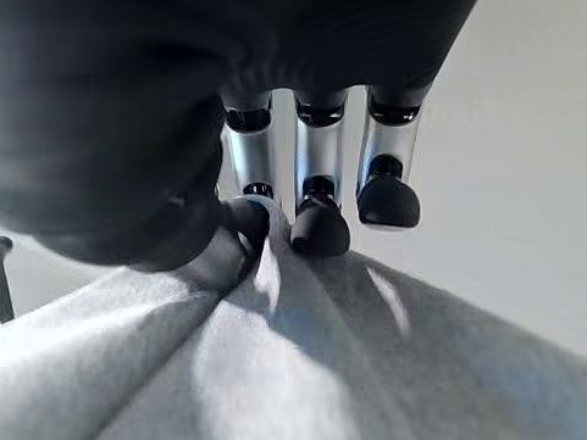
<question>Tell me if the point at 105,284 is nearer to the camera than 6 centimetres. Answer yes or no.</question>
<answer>No.</answer>
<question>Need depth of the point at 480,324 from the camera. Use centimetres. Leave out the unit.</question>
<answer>8.7</answer>
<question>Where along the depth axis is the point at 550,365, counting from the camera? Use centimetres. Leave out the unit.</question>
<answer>7.5</answer>
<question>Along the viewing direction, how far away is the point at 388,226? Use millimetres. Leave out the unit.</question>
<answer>127</answer>
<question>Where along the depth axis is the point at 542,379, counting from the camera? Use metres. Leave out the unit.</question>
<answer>0.072</answer>
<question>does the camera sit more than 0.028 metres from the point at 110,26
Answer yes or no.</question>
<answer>Yes.</answer>
